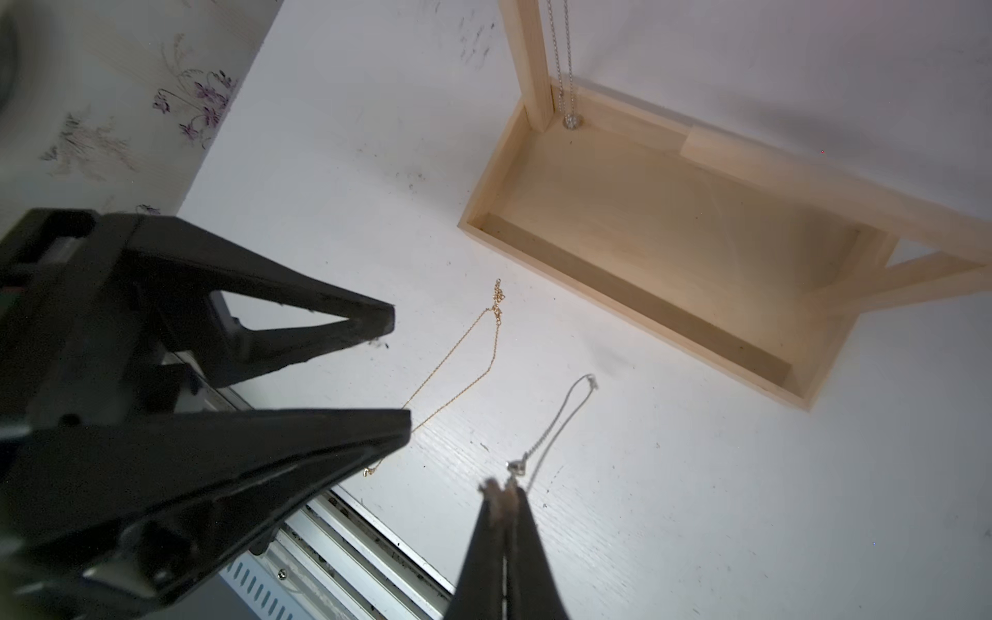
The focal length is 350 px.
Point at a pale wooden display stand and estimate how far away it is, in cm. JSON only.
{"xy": [731, 244], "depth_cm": 29.7}
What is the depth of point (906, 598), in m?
0.249
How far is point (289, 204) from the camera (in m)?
0.411
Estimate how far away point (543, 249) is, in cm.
33.3
